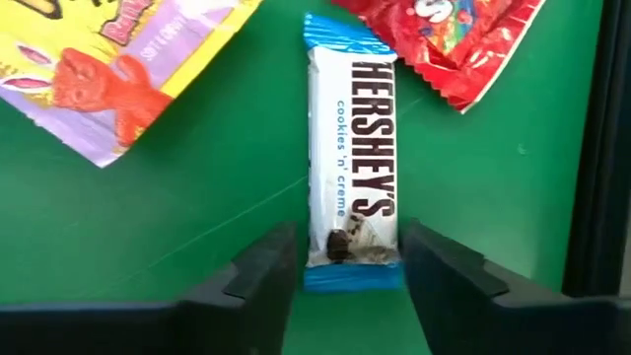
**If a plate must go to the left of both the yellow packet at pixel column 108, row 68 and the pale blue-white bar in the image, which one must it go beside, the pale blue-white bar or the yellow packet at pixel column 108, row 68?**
the yellow packet

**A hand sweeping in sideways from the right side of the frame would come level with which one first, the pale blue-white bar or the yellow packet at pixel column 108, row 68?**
the pale blue-white bar

